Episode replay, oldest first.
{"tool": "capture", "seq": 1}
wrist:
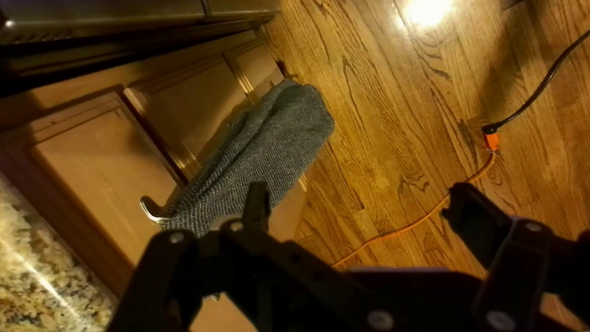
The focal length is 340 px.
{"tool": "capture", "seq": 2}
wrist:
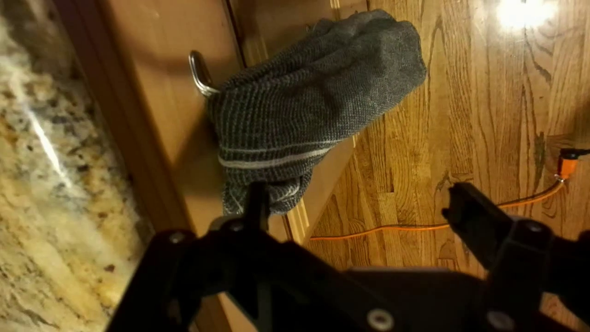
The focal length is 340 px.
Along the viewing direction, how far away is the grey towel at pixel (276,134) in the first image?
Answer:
Approx. 48.5 cm
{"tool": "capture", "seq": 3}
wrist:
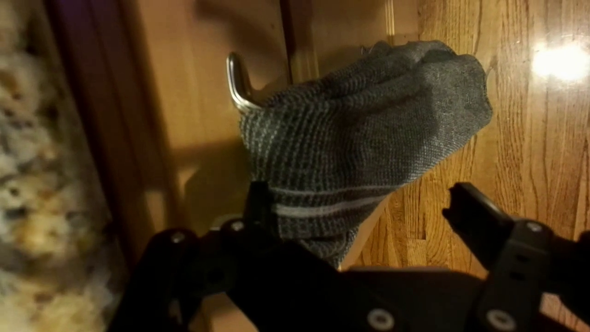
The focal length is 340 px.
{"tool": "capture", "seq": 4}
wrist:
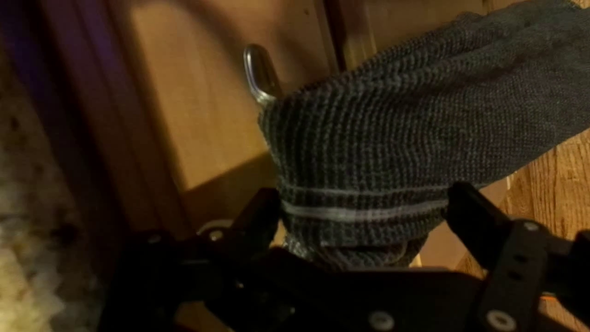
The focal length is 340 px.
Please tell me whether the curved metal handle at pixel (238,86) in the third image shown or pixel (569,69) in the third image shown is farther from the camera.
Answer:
Pixel (569,69) in the third image shown
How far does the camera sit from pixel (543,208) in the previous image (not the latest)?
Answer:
Approx. 87.7 cm
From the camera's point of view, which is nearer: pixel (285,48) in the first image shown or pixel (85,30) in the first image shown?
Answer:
Pixel (85,30) in the first image shown
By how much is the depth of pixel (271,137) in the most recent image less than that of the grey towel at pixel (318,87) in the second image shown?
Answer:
13.4 cm
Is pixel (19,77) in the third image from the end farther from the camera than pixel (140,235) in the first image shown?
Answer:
No
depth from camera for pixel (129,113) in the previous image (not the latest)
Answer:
Approx. 12.6 cm
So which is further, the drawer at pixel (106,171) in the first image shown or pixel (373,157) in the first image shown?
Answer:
Pixel (373,157) in the first image shown
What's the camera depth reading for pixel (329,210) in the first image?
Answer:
Approx. 128.3 cm
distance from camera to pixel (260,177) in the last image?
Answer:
Approx. 16.2 cm
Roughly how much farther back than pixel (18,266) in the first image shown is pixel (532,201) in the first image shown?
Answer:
Approx. 93.2 cm
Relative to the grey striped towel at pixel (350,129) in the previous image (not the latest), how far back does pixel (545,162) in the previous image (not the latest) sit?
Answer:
Approx. 65.7 cm
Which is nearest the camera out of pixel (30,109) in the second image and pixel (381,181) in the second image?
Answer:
Pixel (30,109) in the second image
